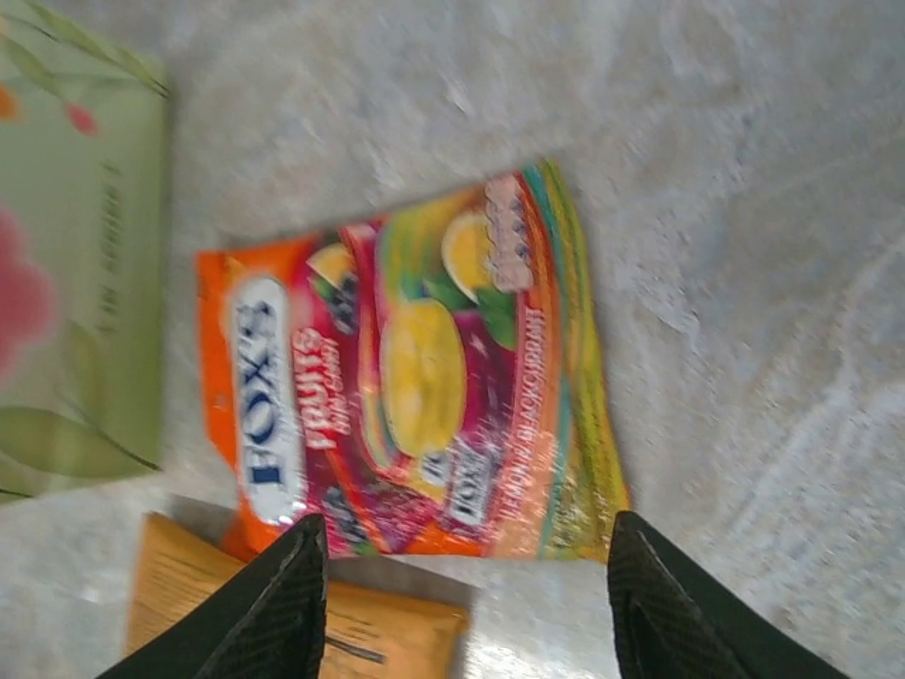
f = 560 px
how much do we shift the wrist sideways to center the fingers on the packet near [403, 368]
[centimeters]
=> left by 2.2
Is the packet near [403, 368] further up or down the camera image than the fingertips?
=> up
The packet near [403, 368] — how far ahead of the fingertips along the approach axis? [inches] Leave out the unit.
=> 3.8
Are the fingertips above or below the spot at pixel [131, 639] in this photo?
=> above
